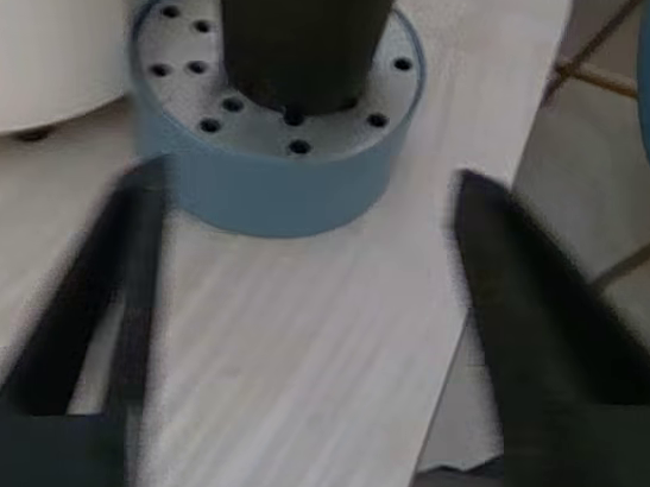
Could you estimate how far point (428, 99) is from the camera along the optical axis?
0.378 metres

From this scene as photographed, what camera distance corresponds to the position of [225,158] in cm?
28.2

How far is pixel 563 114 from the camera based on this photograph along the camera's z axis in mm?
1440

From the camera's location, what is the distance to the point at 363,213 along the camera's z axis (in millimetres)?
328

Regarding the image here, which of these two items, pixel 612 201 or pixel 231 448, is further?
pixel 612 201

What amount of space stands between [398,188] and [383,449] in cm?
11.7

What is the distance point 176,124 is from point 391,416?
0.131m

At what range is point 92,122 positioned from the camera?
338mm

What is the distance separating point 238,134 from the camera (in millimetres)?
284

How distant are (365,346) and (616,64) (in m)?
1.306

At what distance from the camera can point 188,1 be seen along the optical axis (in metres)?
0.319

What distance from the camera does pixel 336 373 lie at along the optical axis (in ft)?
0.951

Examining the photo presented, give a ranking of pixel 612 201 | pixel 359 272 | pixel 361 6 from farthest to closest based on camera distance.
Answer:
1. pixel 612 201
2. pixel 359 272
3. pixel 361 6

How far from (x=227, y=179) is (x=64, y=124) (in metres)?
0.097

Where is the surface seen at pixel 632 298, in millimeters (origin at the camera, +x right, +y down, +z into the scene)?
(462, 81, 1242)

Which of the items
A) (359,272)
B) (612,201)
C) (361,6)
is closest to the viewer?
(361,6)

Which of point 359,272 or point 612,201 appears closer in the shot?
point 359,272

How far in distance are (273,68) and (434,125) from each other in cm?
11.6

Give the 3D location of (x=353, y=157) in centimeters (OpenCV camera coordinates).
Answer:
(1.0, -3.3, 29.1)

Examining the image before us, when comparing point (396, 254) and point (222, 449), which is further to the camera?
point (396, 254)

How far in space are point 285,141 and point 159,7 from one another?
85mm

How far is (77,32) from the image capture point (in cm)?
28.5

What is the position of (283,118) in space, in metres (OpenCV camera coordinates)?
(-0.016, -0.048, 0.293)
